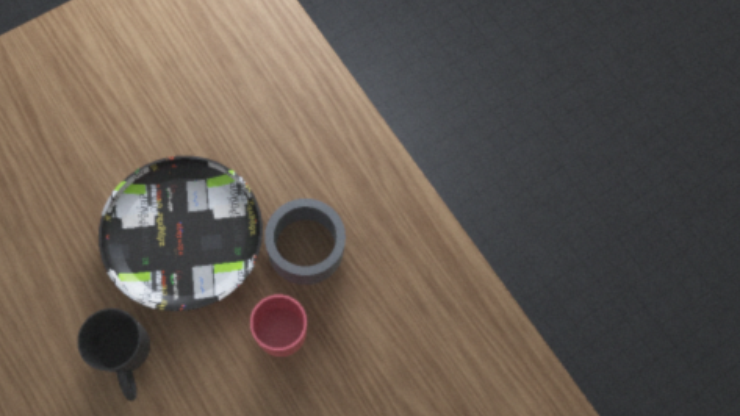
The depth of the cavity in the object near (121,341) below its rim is 5.3 cm.
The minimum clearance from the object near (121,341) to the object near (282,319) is 12.4 cm.
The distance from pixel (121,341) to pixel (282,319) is 19.6 cm.
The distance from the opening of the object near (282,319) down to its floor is 6.1 cm.
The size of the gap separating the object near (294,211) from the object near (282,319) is 3.2 cm.
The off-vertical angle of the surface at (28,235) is 90 deg.
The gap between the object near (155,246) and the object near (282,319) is 4.1 cm.
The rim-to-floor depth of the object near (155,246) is 2.0 cm.
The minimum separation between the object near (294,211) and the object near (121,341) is 17.0 cm.
